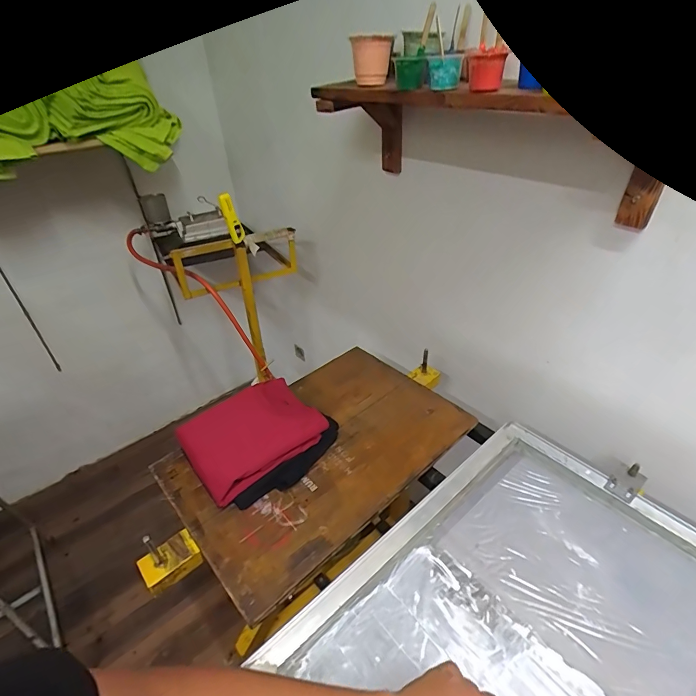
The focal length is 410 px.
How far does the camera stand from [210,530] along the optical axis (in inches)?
28.98

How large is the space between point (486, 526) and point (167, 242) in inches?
63.34

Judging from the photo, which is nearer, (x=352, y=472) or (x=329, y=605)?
(x=329, y=605)

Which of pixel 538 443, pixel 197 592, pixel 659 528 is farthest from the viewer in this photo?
pixel 197 592

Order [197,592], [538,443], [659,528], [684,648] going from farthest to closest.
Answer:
[197,592]
[538,443]
[659,528]
[684,648]

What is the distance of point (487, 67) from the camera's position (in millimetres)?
590

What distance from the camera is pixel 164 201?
1.646 metres

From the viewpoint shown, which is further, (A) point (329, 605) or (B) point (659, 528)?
(B) point (659, 528)

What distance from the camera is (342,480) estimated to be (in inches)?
32.29

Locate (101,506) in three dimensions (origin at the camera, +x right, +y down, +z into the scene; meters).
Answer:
(-1.054, 0.676, 1.744)

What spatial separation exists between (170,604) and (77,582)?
1.228ft

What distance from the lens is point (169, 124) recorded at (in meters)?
1.466

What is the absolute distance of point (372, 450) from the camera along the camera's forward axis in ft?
2.867

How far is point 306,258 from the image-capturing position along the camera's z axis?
5.364 feet

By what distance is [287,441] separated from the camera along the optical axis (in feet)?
2.679

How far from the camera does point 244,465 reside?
0.763m

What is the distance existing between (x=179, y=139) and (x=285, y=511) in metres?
1.404

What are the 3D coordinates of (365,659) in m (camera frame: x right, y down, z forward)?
(0.025, 0.435, 0.570)

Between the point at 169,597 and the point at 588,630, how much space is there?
4.566 feet

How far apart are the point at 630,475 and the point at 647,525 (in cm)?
9.5

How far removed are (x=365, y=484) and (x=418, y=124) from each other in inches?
34.38

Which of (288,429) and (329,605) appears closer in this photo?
(329,605)

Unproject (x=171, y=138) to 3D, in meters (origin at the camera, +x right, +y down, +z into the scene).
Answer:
(-0.625, -0.743, 1.445)
